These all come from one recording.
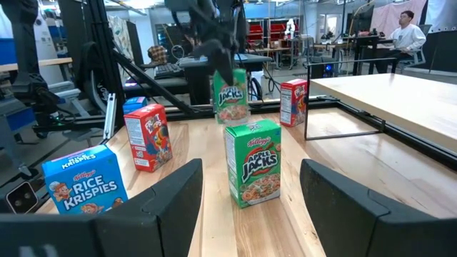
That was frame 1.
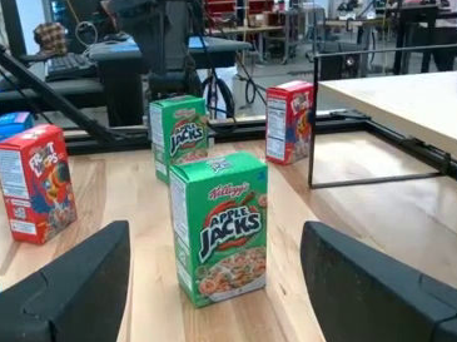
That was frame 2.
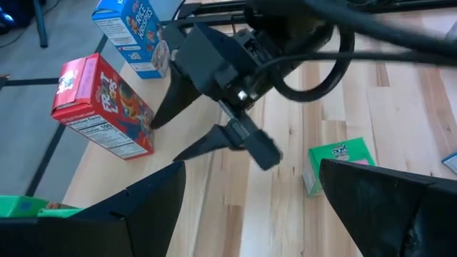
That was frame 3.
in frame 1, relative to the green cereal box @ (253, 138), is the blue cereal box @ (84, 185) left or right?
Left
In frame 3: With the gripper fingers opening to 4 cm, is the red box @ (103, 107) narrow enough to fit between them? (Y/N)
N
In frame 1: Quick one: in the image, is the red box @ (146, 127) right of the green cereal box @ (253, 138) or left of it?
Left
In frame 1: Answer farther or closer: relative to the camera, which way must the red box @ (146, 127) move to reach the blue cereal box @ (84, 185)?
Closer
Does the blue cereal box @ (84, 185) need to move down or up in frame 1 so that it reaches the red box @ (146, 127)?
Up
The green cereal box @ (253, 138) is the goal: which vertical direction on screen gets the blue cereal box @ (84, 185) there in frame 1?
Up
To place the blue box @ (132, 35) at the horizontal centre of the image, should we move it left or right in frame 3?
Right
